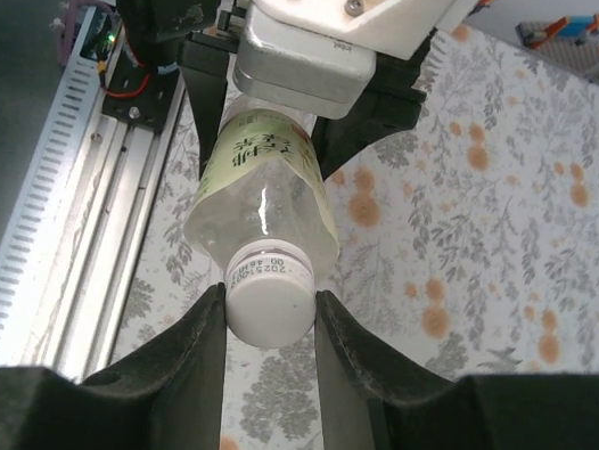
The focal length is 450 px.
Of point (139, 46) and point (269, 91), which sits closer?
point (269, 91)

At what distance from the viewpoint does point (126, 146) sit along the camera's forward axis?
50.5cm

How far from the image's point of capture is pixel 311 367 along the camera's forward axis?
0.515 metres

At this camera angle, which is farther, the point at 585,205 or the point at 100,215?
the point at 585,205

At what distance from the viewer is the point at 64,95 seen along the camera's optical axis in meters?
0.488

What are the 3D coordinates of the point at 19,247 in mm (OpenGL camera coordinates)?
(-282, -23, -435)

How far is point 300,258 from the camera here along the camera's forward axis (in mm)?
155

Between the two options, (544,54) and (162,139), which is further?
(544,54)

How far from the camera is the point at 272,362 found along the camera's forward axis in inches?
19.70

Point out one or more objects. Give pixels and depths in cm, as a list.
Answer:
- pale yellow-green bottle [259,204]: 17.0 cm
- cap [267,316]: 14.6 cm

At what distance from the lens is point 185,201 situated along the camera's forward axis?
509 mm

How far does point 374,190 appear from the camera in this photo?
1.984 feet

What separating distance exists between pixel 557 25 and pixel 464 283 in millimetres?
516

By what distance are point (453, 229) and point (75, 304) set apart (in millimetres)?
491

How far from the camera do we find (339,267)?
22.03 inches

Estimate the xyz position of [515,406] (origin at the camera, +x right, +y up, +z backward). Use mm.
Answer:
(16, -14, -34)

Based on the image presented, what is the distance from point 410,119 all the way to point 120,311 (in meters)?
0.370

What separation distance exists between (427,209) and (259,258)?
20.38 inches
